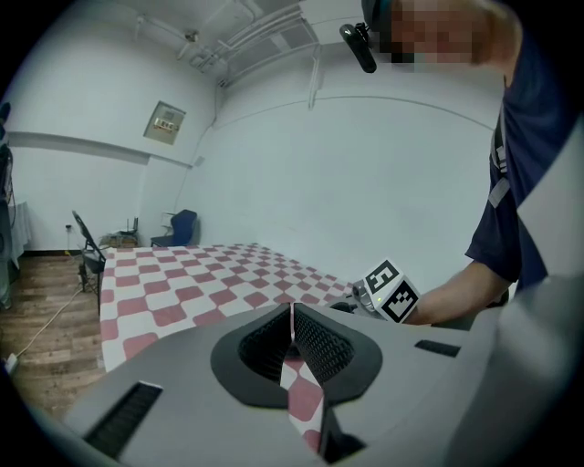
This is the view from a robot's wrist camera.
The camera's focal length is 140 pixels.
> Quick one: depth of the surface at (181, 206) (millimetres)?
1890 millimetres.
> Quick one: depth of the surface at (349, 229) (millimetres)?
839 millimetres.
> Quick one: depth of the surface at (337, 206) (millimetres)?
873 millimetres.
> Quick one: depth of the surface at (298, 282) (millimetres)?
668 millimetres.
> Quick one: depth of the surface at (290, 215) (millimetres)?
1041 millimetres.
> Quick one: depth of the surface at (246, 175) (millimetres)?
1280 millimetres.
